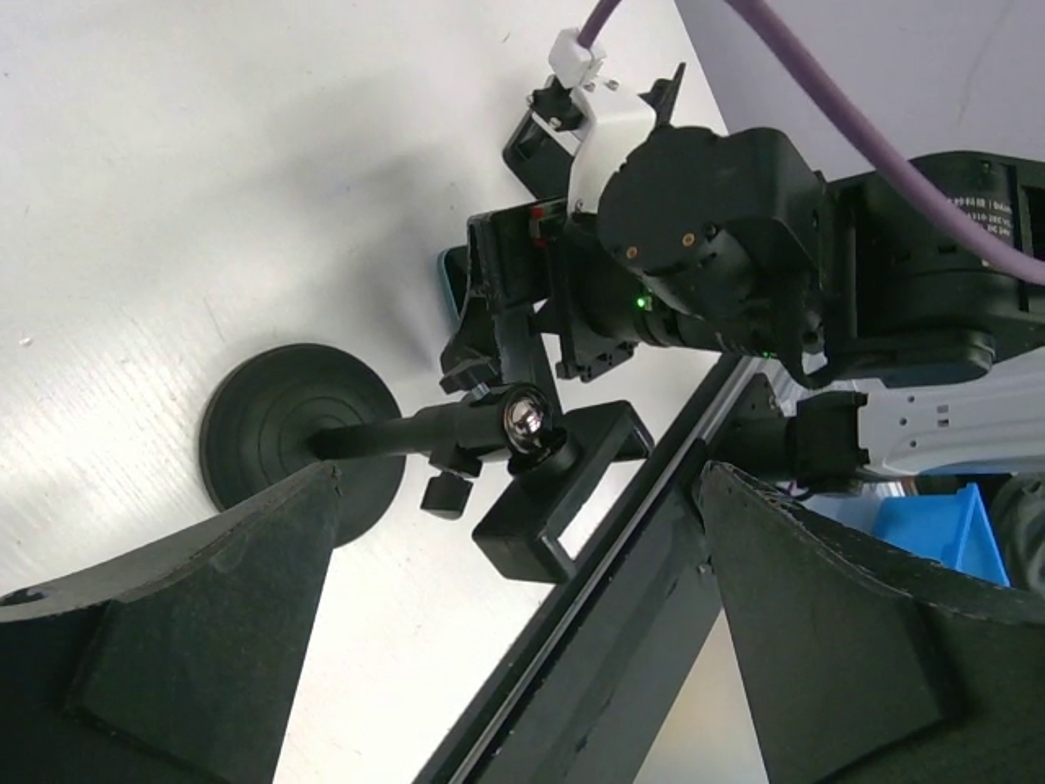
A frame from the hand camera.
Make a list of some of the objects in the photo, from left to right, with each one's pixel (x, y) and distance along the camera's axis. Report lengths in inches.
black round base stand: [257, 428]; 12.6 in
blue plastic bin: [956, 531]; 30.8 in

